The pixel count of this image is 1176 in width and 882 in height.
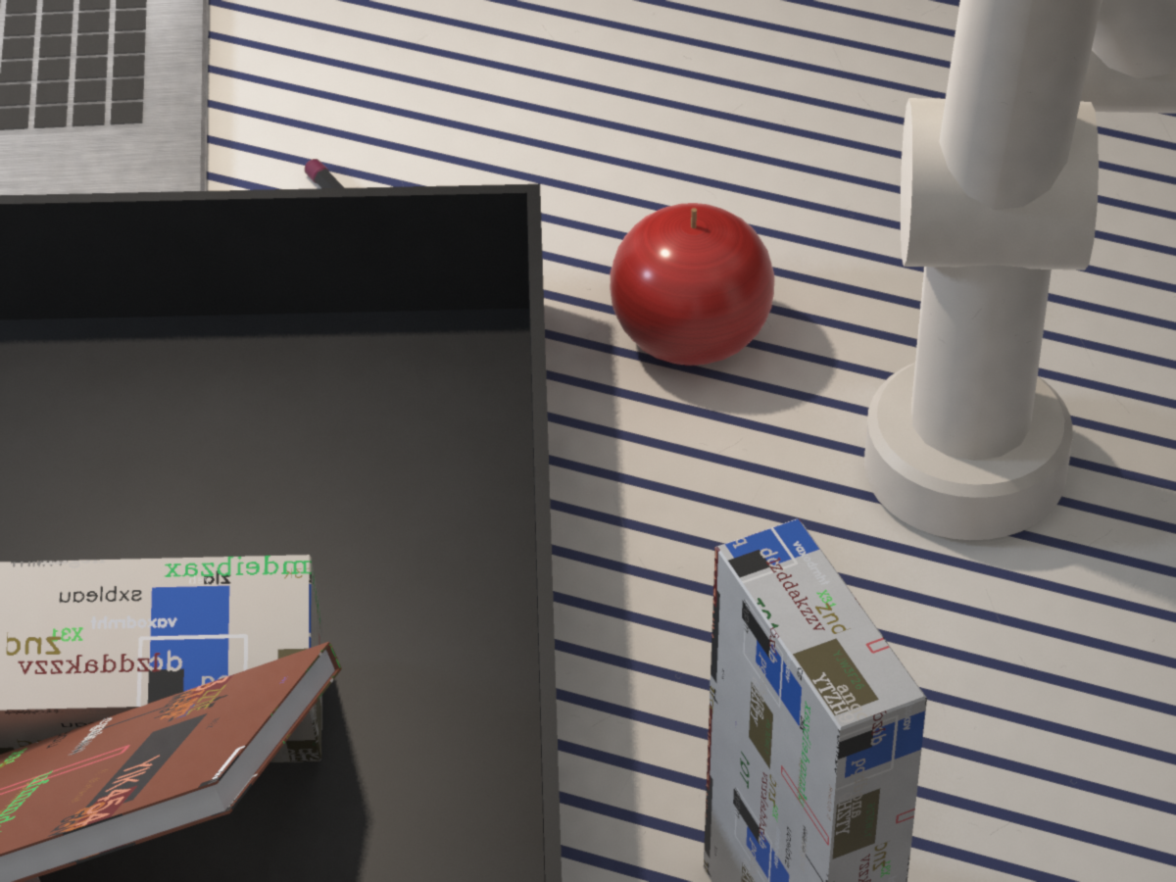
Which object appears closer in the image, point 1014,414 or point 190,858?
point 190,858

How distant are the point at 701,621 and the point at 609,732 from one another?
7.4cm

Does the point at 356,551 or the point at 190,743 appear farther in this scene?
the point at 356,551

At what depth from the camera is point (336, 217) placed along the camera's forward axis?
1.512 metres

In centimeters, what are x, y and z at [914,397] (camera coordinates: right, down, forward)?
(14.4, -1.9, 144.3)

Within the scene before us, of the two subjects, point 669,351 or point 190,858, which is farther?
point 669,351

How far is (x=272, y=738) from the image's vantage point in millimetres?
1192

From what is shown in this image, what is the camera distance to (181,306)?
5.079 ft

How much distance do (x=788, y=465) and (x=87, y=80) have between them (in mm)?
433

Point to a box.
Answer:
(805, 723)

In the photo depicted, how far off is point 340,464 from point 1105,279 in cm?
38.2

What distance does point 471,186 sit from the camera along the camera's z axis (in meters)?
1.508

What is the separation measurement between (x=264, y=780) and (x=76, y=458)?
8.34 inches

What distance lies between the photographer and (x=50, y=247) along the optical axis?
1520 millimetres

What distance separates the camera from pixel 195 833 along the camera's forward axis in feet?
4.372

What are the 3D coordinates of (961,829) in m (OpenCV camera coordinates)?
(0.152, 0.158, 1.337)

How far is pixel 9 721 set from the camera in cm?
130.6

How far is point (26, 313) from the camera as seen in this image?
5.079 ft
